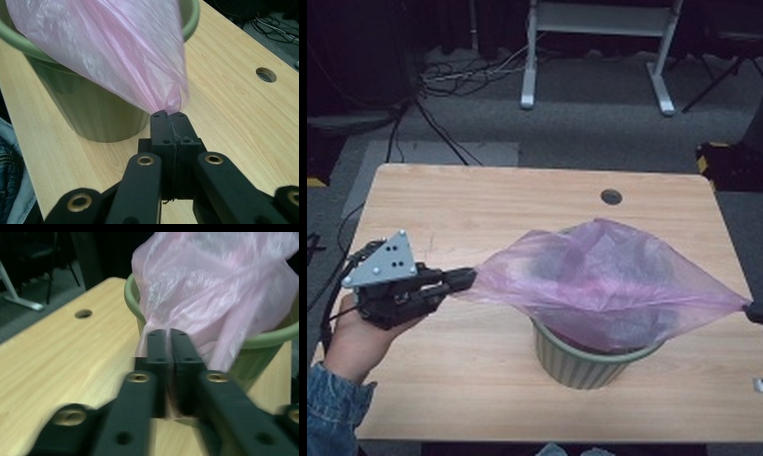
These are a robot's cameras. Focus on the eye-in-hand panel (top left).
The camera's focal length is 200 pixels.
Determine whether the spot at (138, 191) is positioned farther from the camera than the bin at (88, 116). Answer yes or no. No.
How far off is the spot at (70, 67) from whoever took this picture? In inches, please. 5.7 inches.
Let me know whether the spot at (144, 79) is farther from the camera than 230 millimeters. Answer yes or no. No.
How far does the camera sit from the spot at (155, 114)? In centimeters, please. 12.4 centimeters.
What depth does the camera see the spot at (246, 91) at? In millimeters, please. 433 millimeters.
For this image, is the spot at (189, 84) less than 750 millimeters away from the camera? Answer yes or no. Yes.
